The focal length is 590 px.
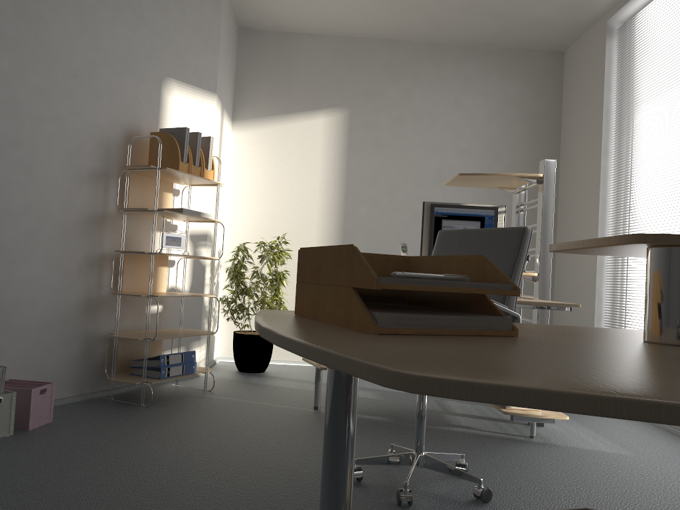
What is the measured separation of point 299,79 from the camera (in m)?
5.33

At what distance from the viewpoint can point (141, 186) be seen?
12.2 feet

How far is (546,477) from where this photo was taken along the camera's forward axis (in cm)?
251

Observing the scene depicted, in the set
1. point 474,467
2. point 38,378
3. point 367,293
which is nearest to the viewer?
point 367,293

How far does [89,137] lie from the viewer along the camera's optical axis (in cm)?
342

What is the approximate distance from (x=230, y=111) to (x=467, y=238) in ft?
10.5

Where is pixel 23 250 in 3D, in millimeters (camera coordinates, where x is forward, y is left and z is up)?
(3067, 1648, 26)

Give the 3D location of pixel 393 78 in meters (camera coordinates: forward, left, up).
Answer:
(5.36, -0.49, 1.60)

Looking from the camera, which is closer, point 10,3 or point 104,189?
point 10,3

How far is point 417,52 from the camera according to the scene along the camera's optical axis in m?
5.38

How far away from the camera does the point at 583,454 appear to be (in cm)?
289

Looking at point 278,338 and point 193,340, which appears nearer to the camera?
point 278,338

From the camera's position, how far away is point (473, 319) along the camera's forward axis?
799 mm

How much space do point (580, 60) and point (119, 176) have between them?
12.9 ft

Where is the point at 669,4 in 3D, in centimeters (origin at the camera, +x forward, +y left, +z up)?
(389, -218, 166)

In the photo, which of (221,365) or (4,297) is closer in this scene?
(4,297)

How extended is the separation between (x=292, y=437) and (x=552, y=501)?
4.05ft

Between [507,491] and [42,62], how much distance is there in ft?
10.1

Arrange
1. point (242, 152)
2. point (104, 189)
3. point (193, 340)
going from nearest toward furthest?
point (104, 189), point (193, 340), point (242, 152)

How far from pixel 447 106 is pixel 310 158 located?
1335 mm

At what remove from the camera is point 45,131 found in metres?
3.16

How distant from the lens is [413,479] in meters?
2.38

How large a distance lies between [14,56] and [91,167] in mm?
706
